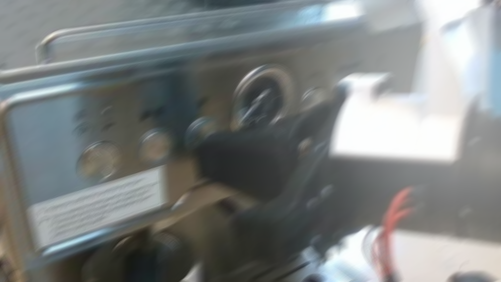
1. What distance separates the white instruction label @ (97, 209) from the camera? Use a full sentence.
In this image, the depth of the white instruction label @ (97, 209) is roughly 27.5 cm.
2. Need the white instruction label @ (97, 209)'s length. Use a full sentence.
The true length of the white instruction label @ (97, 209), not its pixel size, is 6.8 cm.
